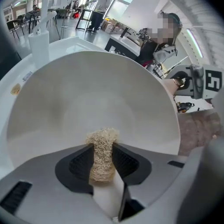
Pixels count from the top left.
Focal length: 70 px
farther object (the spot at (127,160) | the round cream-coloured pan at (94,95)): The round cream-coloured pan at (94,95)
nearer of the spot at (126,55) and the spot at (134,164): The spot at (134,164)
camera range to the spot at (122,167): 7 cm
front-most of the spot at (108,171), the spot at (129,60): The spot at (108,171)
the spot at (100,148) depth value: 10 cm
true distance the spot at (126,55) to the round cream-coloured pan at (94,95): 88 cm
